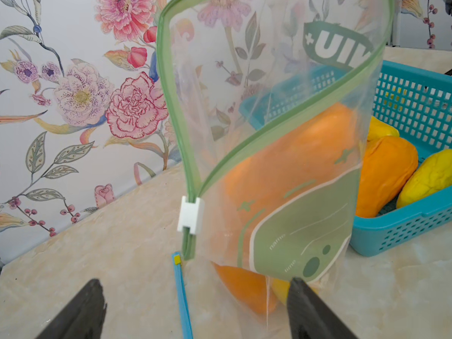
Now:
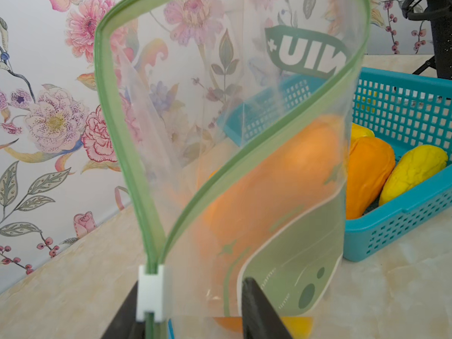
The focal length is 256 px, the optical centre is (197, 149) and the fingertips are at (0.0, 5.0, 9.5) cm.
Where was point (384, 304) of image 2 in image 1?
[391, 298]
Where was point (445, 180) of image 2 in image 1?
out of view
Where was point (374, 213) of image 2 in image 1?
[392, 214]
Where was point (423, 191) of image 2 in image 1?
[444, 197]
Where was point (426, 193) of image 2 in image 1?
[447, 199]
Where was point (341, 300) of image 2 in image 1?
[349, 290]
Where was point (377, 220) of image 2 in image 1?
[394, 221]
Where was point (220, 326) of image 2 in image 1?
[232, 296]
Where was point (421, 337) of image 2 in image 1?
[423, 332]
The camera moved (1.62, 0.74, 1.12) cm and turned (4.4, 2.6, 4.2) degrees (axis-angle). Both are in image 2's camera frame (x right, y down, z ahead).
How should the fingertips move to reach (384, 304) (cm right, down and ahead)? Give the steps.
Match in image 1: (391, 298)
Lens distortion: small
With the camera's turn undone = (391, 298) rotated by (-4.4, -2.6, -4.2) degrees = (393, 305)
Disparity in x = 393 - 384 = 9 px, too small to triangulate
Estimated depth: about 25.9 cm
Right of the camera: about 19.0 cm
Down from the camera: about 14.8 cm
From the fingertips = (right, down, depth) - fingertips = (19.0, 14.8, 25.9) - (0.0, 5.0, 9.5) = (19.0, 9.8, 16.4) cm
If I closed now, would that point be between the fingertips? no
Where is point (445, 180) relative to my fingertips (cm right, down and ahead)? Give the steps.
Match in image 1: out of view, so can't triangulate
Estimated depth: about 22.3 cm
Right of the camera = (x - centre x) * depth / focal length = (445 - 197) * 22.3 / 256 = 21.6 cm
Down from the camera = (y - centre y) * depth / focal length = (180 - 149) * 22.3 / 256 = 2.7 cm
From the fingertips = (right, down, depth) - fingertips = (21.6, 2.7, 22.3) - (0.0, 5.0, 9.5) = (21.6, -2.3, 12.8) cm
If I closed now, would that point be between the fingertips? no
